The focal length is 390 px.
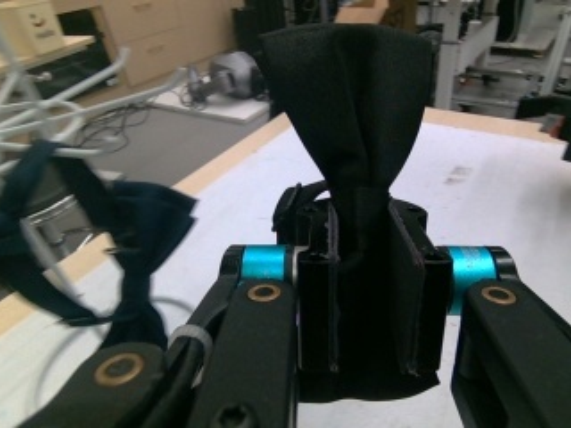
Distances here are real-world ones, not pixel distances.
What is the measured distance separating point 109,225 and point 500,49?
3260 mm

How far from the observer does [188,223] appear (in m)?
0.23

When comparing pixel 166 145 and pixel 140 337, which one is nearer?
pixel 140 337

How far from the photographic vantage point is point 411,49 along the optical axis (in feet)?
0.29

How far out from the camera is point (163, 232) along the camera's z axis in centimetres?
22.3

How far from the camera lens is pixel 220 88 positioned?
2.50 meters

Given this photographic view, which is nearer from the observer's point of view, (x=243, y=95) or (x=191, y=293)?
(x=191, y=293)

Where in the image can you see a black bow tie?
(354,115)

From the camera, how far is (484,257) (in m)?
0.08

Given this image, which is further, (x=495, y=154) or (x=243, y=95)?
(x=243, y=95)

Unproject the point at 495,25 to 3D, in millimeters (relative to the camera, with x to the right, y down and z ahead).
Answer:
(1340, -1206, 2348)

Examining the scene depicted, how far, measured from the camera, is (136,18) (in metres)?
2.69

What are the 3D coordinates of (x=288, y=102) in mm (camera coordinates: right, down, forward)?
(1, -26, 90)

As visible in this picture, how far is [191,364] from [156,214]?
170 millimetres

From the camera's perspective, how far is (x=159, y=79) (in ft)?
9.71

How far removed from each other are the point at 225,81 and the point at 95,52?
0.88 m

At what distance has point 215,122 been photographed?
240.8 cm

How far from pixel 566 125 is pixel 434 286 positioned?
1.497 feet
